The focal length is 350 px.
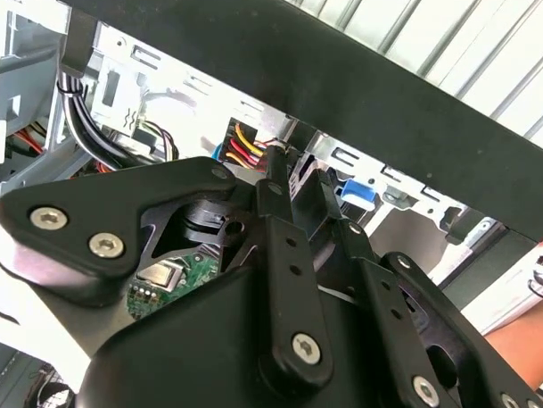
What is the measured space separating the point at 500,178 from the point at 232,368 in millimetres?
143

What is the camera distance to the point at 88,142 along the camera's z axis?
0.21 metres

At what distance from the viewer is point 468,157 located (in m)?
0.15

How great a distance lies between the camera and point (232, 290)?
0.258 ft

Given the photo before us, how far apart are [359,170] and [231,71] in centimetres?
6.9

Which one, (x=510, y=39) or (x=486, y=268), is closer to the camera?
(x=486, y=268)

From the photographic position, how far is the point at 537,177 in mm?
150

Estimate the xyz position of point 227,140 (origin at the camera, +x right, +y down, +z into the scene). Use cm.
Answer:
(-2.2, -3.2, 17.9)

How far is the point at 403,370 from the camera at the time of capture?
0.07 meters

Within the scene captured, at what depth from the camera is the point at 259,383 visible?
0.06 meters

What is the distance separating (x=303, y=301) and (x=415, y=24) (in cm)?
28.2

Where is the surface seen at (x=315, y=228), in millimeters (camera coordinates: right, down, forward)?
(18, 10, 143)

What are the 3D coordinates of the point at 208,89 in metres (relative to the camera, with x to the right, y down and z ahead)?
(-0.025, -0.046, 0.140)

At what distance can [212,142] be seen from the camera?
1.099ft

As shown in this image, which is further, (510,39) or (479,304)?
(479,304)

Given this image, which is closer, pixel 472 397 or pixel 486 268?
pixel 472 397

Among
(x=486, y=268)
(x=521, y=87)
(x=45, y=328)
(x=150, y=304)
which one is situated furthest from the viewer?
(x=150, y=304)

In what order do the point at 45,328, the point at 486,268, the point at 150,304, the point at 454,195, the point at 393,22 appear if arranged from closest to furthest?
1. the point at 45,328
2. the point at 454,195
3. the point at 486,268
4. the point at 393,22
5. the point at 150,304

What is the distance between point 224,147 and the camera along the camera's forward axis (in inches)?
7.12

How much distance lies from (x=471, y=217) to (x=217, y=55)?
13.6cm

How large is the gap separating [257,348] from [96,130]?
184 millimetres

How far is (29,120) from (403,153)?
0.925ft

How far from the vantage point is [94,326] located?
2.59 inches
